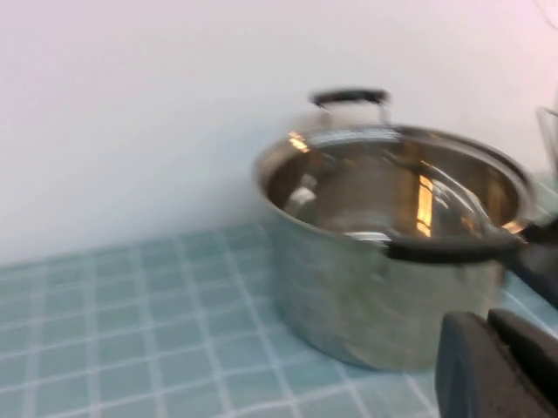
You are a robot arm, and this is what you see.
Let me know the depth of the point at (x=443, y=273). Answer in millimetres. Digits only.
370
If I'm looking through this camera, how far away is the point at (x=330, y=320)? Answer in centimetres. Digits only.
42.7
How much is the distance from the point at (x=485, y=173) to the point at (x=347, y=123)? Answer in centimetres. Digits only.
17.6
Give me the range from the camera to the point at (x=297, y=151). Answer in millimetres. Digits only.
524
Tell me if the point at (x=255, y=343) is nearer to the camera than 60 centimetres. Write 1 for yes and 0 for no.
1
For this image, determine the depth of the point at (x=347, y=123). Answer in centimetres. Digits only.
61.6
